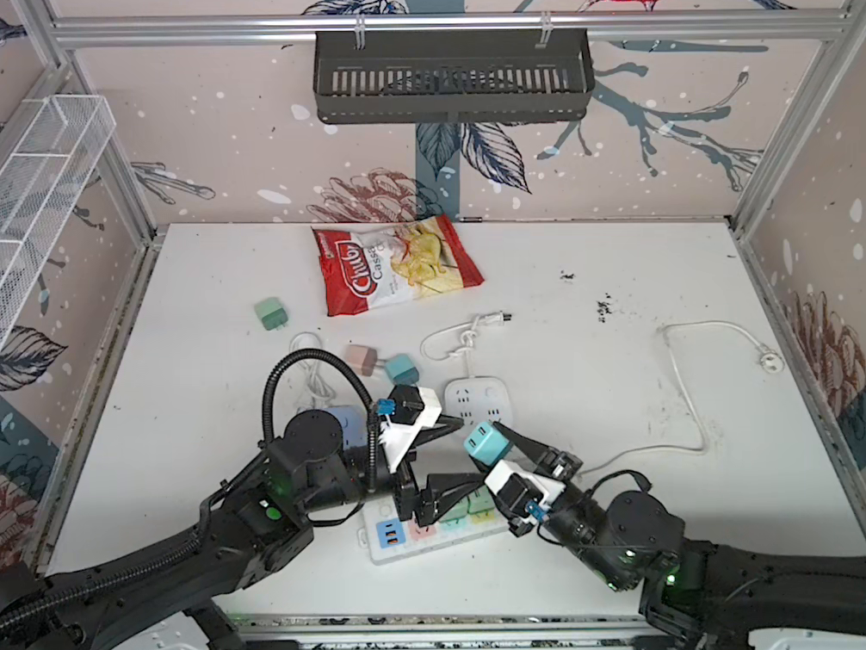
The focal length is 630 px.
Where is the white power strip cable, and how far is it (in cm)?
(770, 362), 100.5 cm
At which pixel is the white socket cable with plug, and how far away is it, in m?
(442, 343), 1.054 m
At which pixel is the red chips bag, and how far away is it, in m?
(361, 268), 1.099 m
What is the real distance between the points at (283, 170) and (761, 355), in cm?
89.5
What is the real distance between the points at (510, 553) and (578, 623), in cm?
11.6
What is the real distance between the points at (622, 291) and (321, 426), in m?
0.71
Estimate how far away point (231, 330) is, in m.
1.08
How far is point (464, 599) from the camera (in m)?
0.81
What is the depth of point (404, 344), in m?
1.06
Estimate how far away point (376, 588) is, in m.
0.82
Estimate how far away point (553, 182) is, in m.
1.21
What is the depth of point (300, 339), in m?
1.06
